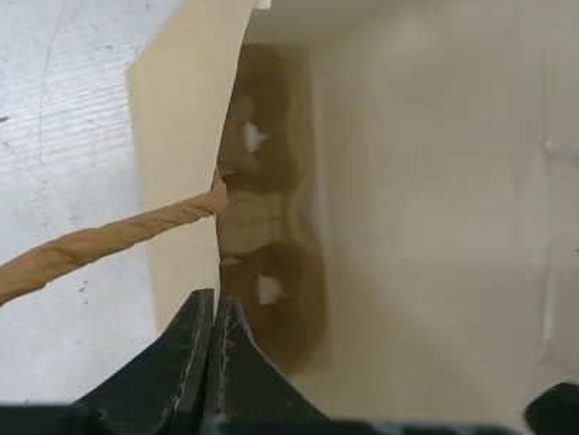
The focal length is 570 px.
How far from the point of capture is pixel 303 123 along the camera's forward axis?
0.34 m

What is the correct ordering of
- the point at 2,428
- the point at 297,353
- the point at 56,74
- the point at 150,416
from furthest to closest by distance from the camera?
the point at 56,74 > the point at 297,353 > the point at 150,416 > the point at 2,428

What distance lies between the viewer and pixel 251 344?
10.5 cm

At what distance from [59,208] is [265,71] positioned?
179mm

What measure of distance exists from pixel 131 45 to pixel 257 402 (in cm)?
35.6

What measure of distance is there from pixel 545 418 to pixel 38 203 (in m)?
0.36

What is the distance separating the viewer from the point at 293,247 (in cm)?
35.4

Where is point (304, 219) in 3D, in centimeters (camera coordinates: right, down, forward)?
(0.9, 0.2, 35.2)

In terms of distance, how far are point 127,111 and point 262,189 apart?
12.0 cm

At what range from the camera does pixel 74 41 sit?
14.89 inches

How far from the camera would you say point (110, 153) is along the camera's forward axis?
1.292 ft

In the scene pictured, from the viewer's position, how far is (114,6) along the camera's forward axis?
0.38m

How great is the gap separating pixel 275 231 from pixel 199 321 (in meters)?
0.24

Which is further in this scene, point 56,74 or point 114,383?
point 56,74

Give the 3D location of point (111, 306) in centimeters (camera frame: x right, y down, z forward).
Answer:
(-13.2, 6.6, 40.9)

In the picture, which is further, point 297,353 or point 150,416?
point 297,353

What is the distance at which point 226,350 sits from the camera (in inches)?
3.94

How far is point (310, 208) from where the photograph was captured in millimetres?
352

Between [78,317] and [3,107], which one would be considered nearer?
[3,107]

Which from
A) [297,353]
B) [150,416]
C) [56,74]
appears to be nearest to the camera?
[150,416]

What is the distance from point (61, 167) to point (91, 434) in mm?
383

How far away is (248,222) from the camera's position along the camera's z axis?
0.35 metres

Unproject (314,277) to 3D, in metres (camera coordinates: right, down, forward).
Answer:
(0.015, 0.037, 0.354)
